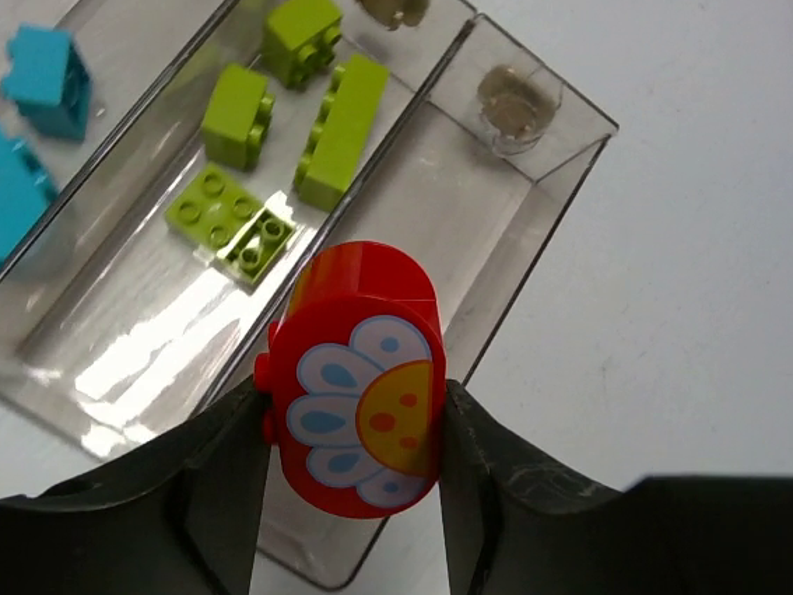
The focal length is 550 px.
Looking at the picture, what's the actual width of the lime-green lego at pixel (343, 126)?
2.3 centimetres
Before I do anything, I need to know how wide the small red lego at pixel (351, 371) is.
4.3 centimetres
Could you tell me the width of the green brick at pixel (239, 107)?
2.8 centimetres
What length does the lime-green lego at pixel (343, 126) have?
7.0 centimetres
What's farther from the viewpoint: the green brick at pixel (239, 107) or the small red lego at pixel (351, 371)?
the green brick
